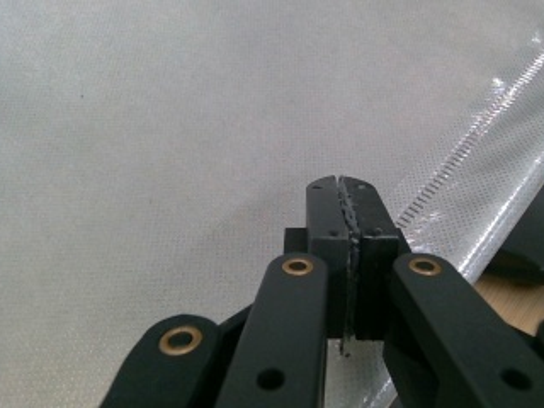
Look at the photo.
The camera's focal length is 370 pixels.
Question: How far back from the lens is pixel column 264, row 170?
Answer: 18.1 centimeters

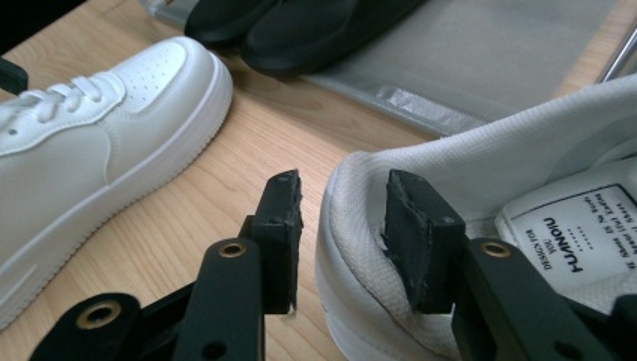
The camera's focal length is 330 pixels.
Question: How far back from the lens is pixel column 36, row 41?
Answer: 45.3 centimeters

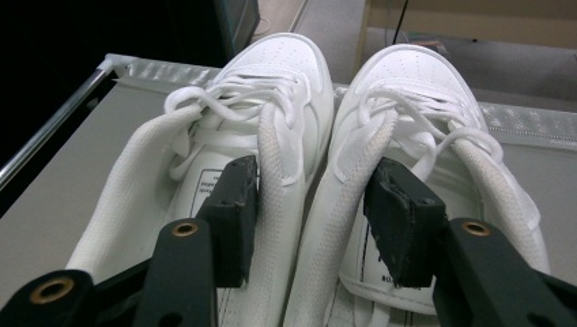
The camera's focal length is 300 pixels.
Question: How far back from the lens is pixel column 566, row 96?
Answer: 135.2 centimeters

